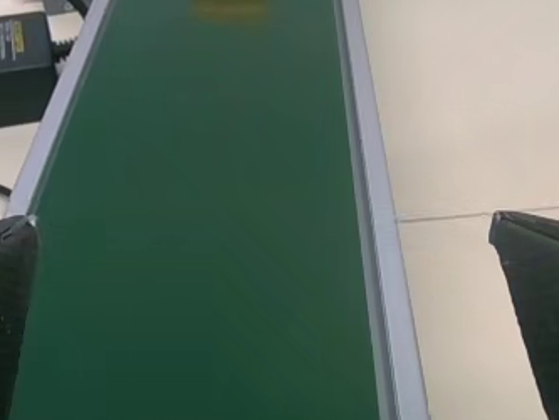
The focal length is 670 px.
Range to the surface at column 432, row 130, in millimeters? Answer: ~303mm
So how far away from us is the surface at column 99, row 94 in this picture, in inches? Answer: ~7.5in
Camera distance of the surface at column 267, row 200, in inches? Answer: ~6.4in
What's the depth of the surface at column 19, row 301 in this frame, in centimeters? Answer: ~8.9cm
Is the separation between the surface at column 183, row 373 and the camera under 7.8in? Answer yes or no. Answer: yes
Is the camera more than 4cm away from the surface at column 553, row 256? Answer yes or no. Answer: yes
